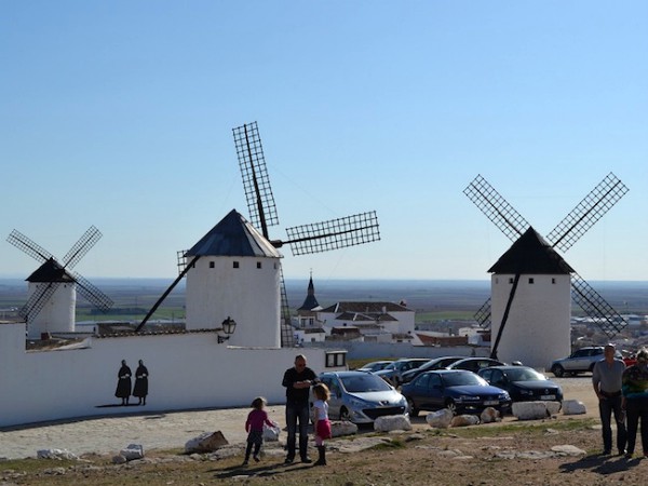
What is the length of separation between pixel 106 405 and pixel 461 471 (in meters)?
15.5

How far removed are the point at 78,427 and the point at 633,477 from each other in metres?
15.5

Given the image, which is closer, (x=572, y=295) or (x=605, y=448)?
(x=605, y=448)

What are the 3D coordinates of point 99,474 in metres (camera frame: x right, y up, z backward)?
(-3.61, -3.73, -16.91)

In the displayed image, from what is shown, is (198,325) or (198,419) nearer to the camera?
(198,419)

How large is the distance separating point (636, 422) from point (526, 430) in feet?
16.4

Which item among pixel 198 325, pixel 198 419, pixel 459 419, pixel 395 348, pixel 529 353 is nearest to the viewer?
pixel 459 419

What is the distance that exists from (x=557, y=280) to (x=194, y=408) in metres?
23.1

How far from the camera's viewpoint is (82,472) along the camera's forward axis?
56.8ft

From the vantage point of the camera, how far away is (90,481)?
53.2 ft

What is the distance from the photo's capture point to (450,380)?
84.0 feet

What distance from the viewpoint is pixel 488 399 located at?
24.5 metres

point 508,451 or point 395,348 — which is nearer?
point 508,451

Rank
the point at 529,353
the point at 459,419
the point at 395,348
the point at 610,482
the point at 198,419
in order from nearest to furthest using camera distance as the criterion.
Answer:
the point at 610,482, the point at 459,419, the point at 198,419, the point at 529,353, the point at 395,348

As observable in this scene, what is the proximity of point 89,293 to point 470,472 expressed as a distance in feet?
170

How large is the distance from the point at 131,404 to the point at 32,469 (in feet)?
35.1

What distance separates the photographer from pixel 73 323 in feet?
200

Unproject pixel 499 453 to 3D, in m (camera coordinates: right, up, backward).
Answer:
(2.82, -3.38, -16.88)

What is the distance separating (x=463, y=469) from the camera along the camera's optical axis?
50.5ft

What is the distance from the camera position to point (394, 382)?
3634cm

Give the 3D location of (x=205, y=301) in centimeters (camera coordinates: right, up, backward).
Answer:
(-411, -205, -3647)

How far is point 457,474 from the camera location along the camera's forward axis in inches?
588

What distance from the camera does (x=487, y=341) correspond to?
68.9 meters
